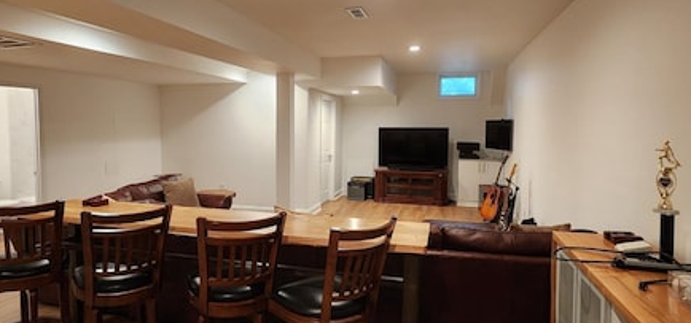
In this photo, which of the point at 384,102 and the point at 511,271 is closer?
the point at 511,271

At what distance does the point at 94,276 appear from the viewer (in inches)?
80.7

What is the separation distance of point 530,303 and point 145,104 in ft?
21.5

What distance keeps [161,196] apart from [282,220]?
3701mm

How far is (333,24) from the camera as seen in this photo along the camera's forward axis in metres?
4.30

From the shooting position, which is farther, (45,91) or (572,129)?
(45,91)

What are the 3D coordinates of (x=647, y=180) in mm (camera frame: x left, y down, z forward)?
(-1448, 90, 2258)

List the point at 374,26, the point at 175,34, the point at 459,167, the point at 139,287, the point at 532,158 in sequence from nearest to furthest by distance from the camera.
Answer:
the point at 139,287, the point at 175,34, the point at 374,26, the point at 532,158, the point at 459,167

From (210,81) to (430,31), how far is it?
150 inches

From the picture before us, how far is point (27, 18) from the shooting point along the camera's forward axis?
3331 mm

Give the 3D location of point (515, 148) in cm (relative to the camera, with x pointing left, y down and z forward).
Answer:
(-248, -19, 673)

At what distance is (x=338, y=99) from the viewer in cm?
880

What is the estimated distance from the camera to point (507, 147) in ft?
23.6

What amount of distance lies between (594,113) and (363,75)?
3.67 m

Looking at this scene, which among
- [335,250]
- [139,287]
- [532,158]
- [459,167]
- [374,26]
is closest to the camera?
[335,250]

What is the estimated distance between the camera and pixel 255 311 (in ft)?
6.79

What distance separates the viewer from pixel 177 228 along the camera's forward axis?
245cm

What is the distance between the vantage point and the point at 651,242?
86.0 inches

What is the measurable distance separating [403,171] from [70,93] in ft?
18.6

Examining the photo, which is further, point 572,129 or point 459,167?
point 459,167

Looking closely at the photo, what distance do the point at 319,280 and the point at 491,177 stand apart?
6.58 meters

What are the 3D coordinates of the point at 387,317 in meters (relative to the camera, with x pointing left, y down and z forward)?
(-0.25, 0.96, 2.76)

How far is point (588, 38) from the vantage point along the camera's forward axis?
3.21 meters
